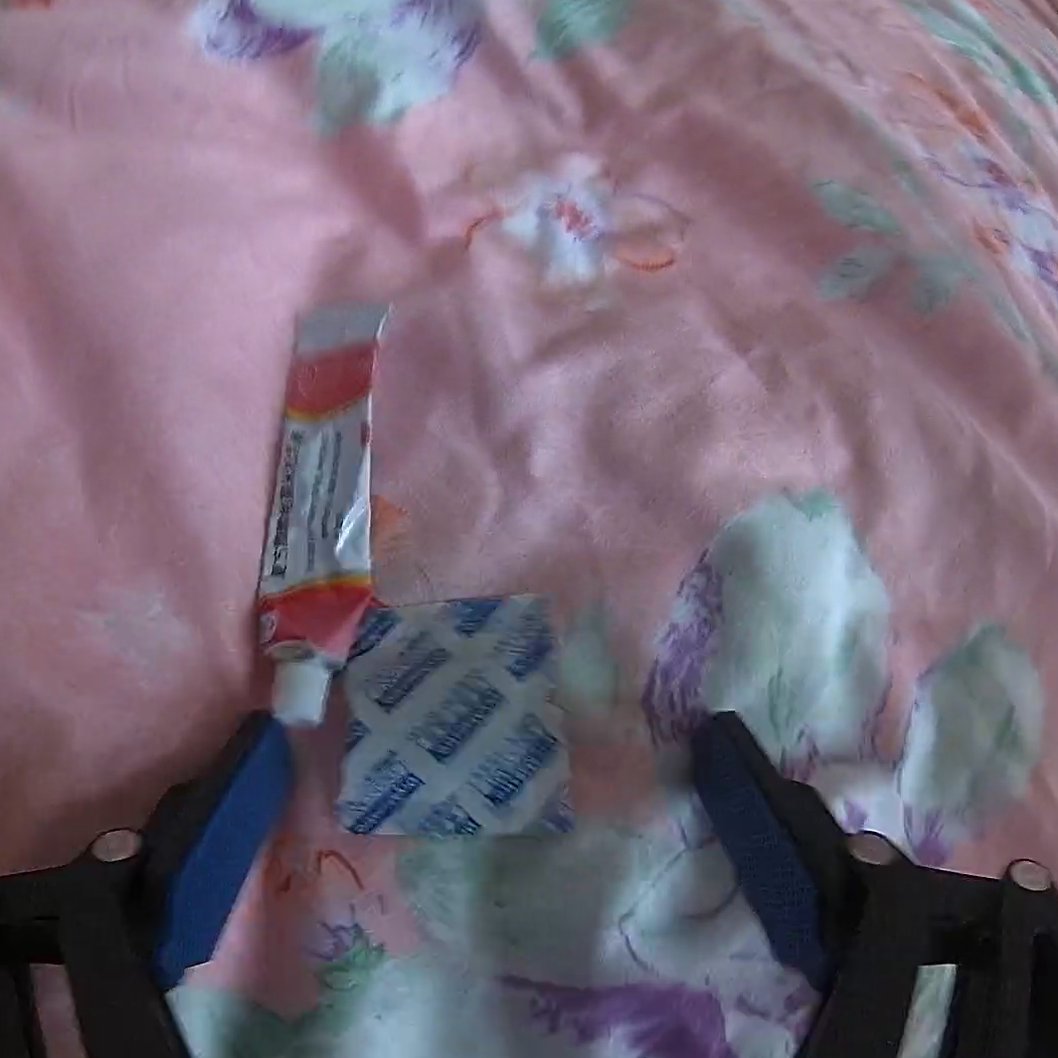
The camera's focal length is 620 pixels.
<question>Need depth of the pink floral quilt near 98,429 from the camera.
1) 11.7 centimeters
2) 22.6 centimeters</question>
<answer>1</answer>
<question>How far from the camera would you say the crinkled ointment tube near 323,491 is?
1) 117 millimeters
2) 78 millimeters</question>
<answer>1</answer>
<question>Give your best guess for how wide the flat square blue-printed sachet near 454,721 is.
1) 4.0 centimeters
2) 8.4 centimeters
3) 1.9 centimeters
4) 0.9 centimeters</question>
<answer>1</answer>
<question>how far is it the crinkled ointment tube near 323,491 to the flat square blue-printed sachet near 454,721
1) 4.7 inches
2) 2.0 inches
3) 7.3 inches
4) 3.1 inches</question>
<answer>2</answer>
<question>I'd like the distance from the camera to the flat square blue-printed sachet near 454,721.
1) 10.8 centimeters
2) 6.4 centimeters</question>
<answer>1</answer>
